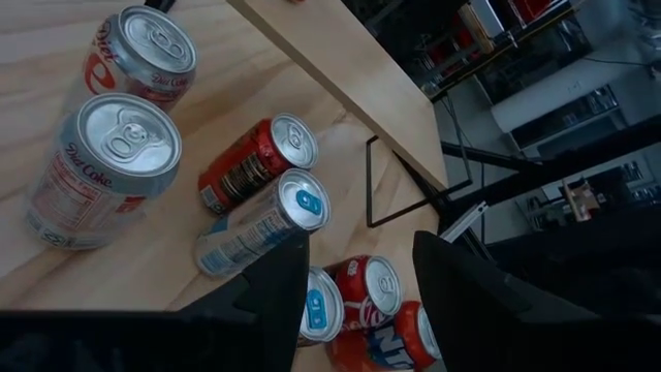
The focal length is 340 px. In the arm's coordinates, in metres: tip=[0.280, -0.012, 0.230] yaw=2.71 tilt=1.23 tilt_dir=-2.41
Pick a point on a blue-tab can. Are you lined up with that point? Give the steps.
Blue-tab can: pixel (287, 210)
Spot straight below the gripper: (98, 362)
Error right in the image: about 0.044 m
Error up in the image: about 0.087 m
Image right, in the arm's axes = (cos(yaw), sin(yaw)) = (cos(2.71), sin(2.71)) = (-0.908, 0.418)
Image up, in the arm's axes = (-sin(yaw), cos(yaw)) = (-0.418, -0.908)
Move = error right * image right + error up * image up = 0.044 * (-0.908, 0.418) + 0.087 * (-0.418, -0.908) = (-0.076, -0.061) m
New position = tip + move = (0.280, -0.012) + (-0.076, -0.061) = (0.204, -0.073) m
Distance to move = sqrt((-0.076)^2 + (-0.061)^2) = 0.097 m
Lined up (within 0.02 m)? 0.097 >= 0.02, so no
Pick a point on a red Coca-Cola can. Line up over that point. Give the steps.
Red Coca-Cola can: pixel (368, 283)
Spot straight below the gripper: (98, 362)
Error right in the image: about 0.148 m
Error up in the image: about 0.068 m
Image right, in the arm's axes = (cos(yaw), sin(yaw)) = (cos(2.71), sin(2.71)) = (-0.908, 0.418)
Image up, in the arm's axes = (-sin(yaw), cos(yaw)) = (-0.418, -0.908)
Move = error right * image right + error up * image up = 0.148 * (-0.908, 0.418) + 0.068 * (-0.418, -0.908) = (-0.163, 0.000) m
New position = tip + move = (0.280, -0.012) + (-0.163, 0.000) = (0.117, -0.012) m
Distance to move = sqrt((-0.163)^2 + 0.000^2) = 0.163 m
Lined up before the move (within 0.02 m)? 0.163 >= 0.02, so no
